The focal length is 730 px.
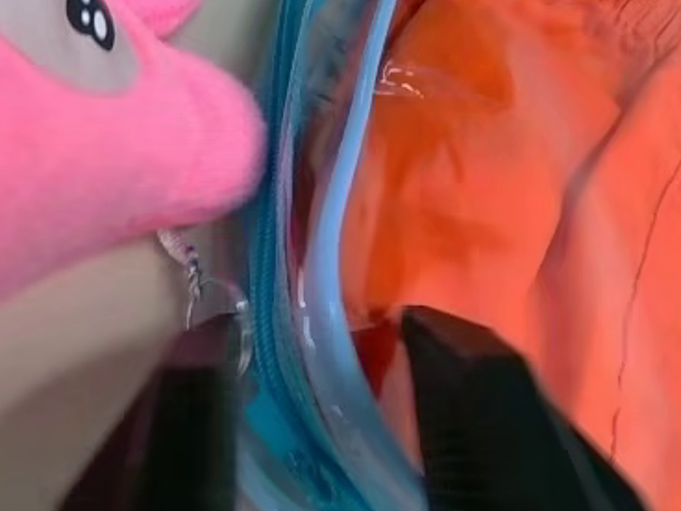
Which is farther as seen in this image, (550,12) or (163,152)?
(550,12)

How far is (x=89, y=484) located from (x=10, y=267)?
0.033 metres

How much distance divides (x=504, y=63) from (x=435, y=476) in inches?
3.61

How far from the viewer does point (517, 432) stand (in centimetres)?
7.2

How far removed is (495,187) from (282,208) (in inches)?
1.59

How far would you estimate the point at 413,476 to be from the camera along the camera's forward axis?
0.323 ft

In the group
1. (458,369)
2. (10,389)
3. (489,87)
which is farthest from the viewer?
(489,87)

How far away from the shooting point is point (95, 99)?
0.091 meters

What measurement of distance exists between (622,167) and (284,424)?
0.091 meters

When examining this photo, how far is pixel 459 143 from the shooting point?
130 millimetres

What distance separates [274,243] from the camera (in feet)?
0.358

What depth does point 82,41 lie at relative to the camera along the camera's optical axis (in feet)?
0.300

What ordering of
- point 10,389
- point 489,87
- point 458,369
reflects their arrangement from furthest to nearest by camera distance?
point 489,87 > point 10,389 > point 458,369

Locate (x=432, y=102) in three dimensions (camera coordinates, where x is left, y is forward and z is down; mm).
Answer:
(-16, 132, -27)

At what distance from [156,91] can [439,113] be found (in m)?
0.052

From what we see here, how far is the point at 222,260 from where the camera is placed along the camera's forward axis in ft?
0.431

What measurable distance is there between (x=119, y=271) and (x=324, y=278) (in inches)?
1.79

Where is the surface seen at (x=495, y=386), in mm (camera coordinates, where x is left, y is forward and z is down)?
(-16, 77, 14)

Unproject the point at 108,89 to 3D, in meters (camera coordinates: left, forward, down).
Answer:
(0.030, 0.094, -0.021)

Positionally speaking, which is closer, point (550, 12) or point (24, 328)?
point (24, 328)

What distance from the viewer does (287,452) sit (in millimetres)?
108

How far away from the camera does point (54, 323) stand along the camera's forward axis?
0.116 m

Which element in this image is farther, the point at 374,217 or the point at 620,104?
the point at 620,104
